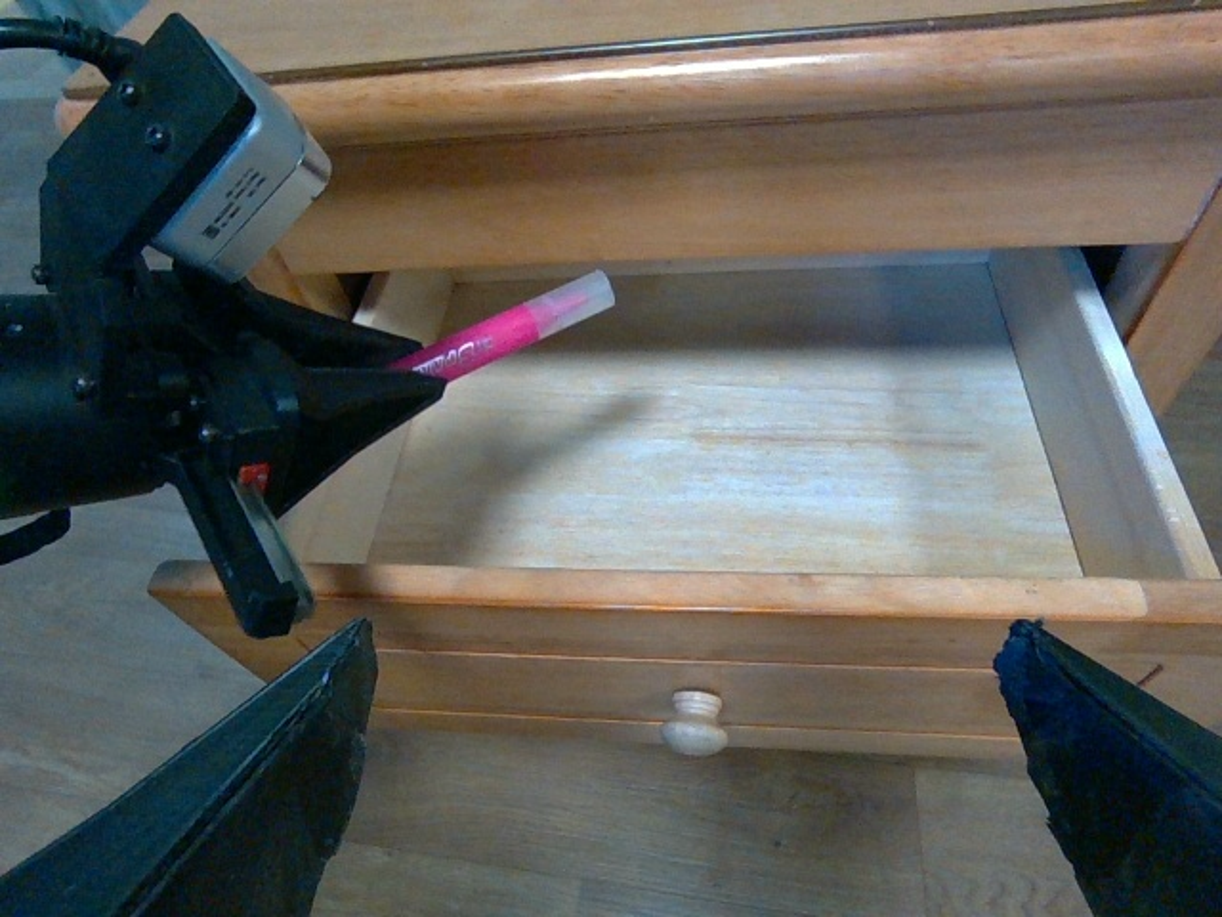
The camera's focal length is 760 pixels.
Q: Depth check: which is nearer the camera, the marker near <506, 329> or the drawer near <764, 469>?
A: marker
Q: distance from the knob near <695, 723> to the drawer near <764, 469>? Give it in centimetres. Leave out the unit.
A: 15.3
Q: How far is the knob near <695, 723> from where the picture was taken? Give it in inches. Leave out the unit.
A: 10.7
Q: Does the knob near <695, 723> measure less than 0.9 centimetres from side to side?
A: nope
